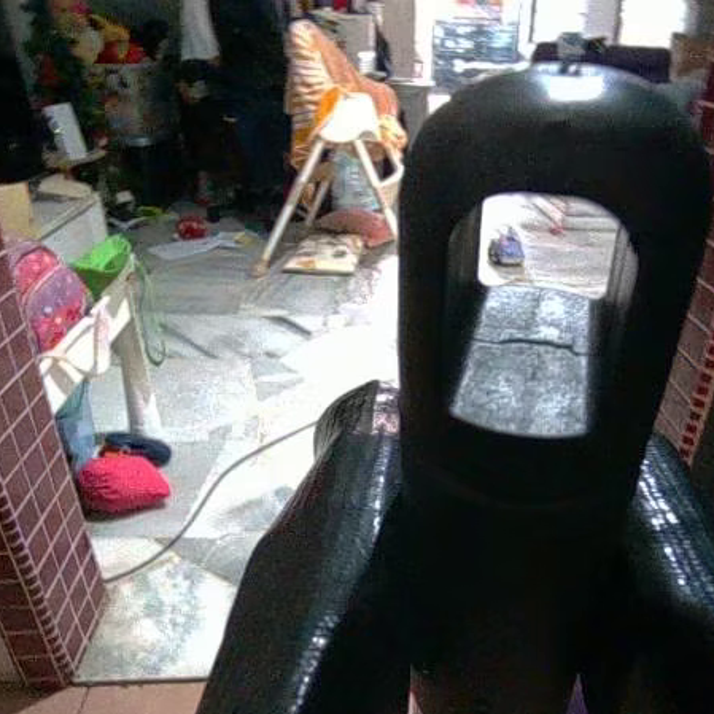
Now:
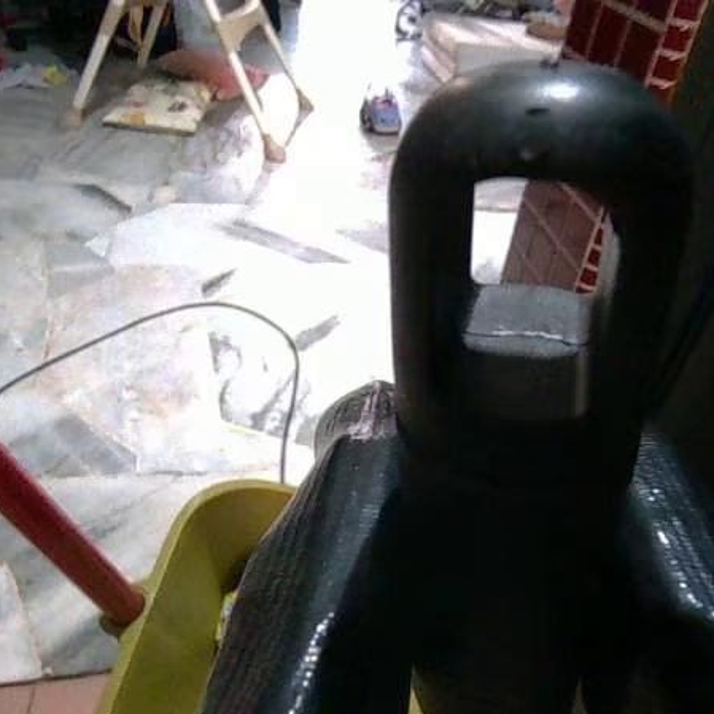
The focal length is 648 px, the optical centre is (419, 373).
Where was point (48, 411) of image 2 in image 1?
[268, 482]
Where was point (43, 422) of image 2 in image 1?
[265, 490]
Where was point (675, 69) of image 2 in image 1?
out of view
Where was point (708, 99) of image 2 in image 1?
out of view
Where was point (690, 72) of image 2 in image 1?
out of view
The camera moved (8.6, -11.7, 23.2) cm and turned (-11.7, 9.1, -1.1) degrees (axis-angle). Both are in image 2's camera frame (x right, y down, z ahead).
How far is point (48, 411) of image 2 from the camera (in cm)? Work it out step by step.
Same point in image 1: (268, 482)
Lens distortion: small
Corrected for the turn = (268, 482) rotated by (11.7, -9.1, 1.1) degrees = (156, 346)
Disparity in x = 156 - 48 = 108 px
Pixels from centre = 156 - 419 = -263 px
Depth = (focal length * move right - pixels from centre * move ahead) / disparity = (648 * 8.6 - (-263) * 23.2) / 108 = (5572.8 - (-6101.6)) / 108 = 11674.4 / 108 = 108.1 cm
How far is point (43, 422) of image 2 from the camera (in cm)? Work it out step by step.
Same point in image 1: (265, 490)
Lens distortion: small
Corrected for the turn = (265, 490) rotated by (11.7, -9.1, 1.1) degrees = (153, 355)
Disparity in x = 153 - 43 = 110 px
Pixels from centre = 153 - 419 = -266 px
Depth = (focal length * move right - pixels from centre * move ahead) / disparity = (648 * 8.6 - (-266) * 23.2) / 110 = (5572.8 - (-6171.2)) / 110 = 11744 / 110 = 106.8 cm
